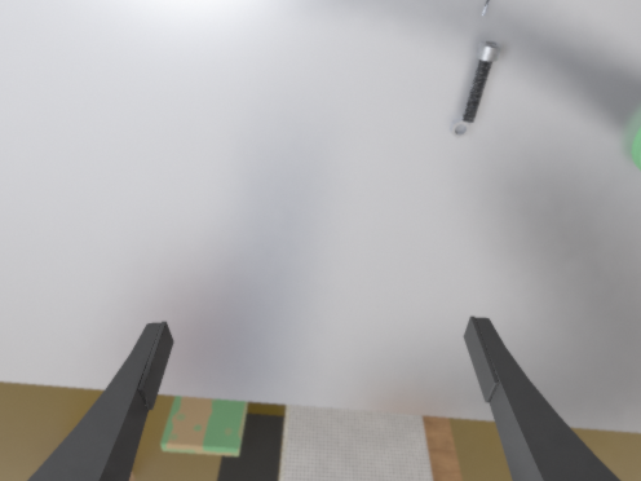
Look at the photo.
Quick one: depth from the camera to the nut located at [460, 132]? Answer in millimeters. 405 mm
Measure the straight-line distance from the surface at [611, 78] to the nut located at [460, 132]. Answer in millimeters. 136 mm
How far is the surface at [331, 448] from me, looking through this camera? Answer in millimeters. 1455 mm
